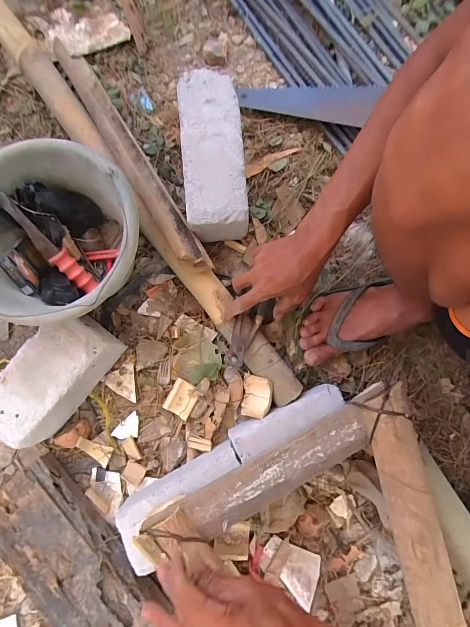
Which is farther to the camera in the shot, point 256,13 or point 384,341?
point 256,13

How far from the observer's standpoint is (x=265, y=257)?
0.49 m

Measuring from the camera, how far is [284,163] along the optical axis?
0.64 m

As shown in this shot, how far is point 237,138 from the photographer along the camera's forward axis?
543mm

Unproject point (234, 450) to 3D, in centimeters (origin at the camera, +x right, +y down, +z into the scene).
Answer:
(-0.1, 20.9, 51.1)

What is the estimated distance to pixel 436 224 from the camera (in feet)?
0.68

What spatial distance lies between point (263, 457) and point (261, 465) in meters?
0.01

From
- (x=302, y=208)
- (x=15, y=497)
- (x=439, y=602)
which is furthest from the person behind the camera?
(x=302, y=208)

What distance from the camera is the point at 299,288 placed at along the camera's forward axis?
18.64 inches

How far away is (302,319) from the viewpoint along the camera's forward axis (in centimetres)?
57.9

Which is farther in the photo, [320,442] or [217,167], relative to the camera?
[217,167]

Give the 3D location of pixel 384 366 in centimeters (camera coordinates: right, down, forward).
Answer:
(25.8, 9.2, 57.8)

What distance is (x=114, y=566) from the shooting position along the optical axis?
19.86 inches

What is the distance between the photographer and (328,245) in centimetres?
43.4

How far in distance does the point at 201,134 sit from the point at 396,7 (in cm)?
52.2

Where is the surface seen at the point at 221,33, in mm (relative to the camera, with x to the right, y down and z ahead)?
(-27, -565, 675)

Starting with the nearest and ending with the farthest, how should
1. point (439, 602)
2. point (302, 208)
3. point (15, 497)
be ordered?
point (439, 602) < point (15, 497) < point (302, 208)

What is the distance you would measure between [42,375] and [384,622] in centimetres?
65.0

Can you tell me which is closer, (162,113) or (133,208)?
(133,208)

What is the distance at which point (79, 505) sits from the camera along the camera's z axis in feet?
1.70

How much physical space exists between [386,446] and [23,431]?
50.4 centimetres

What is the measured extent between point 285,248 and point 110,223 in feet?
1.14

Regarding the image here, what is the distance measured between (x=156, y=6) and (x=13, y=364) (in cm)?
73.0
